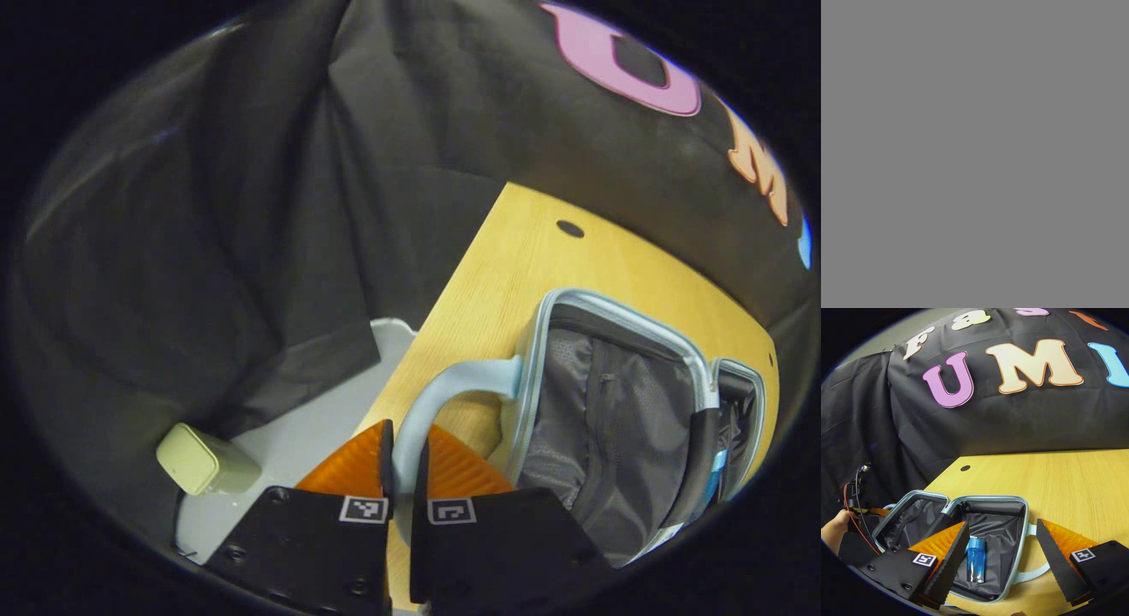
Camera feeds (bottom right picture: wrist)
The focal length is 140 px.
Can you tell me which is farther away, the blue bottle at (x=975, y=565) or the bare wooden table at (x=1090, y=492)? the bare wooden table
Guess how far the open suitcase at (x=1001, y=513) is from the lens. approximately 33.5 cm
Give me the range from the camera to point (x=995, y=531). approximately 30.3 cm
